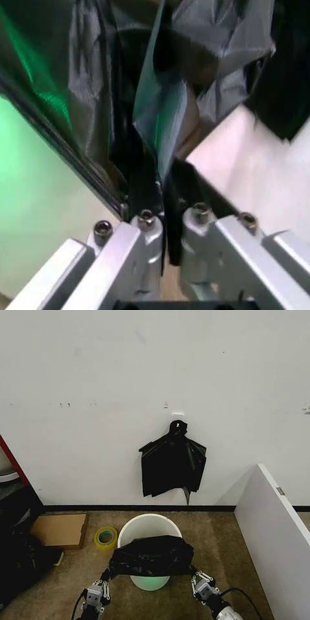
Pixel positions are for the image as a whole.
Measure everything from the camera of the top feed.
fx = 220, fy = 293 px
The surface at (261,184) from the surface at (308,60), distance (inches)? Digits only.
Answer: 7.9
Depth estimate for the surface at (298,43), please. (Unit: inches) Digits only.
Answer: 15.1
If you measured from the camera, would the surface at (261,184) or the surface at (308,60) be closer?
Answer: surface at (308,60)
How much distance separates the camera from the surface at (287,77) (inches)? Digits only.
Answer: 15.9
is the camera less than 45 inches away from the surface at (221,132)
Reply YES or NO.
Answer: YES
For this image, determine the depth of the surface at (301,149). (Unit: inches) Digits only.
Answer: 17.7
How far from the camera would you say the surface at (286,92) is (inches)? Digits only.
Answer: 16.2
